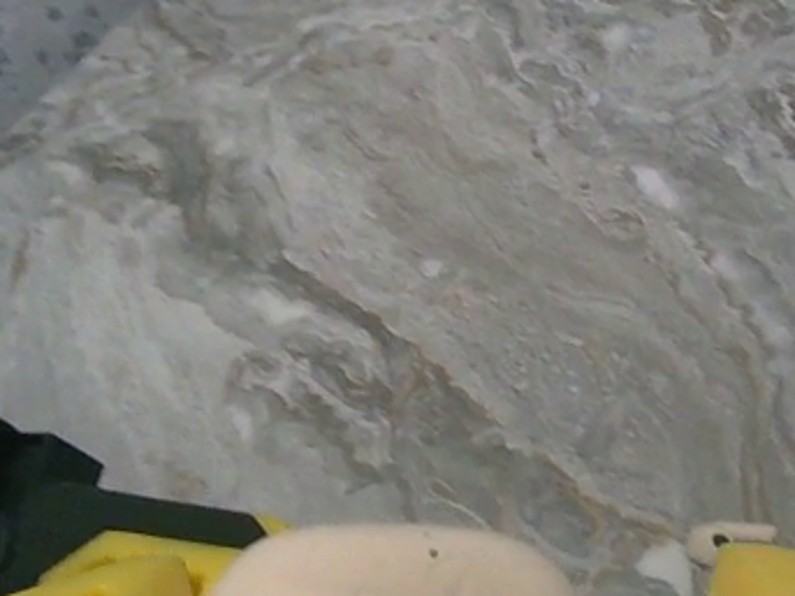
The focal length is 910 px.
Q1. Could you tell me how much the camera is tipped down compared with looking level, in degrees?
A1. 51 deg.

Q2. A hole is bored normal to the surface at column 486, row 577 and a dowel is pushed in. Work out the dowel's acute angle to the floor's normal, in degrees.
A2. 27 deg.

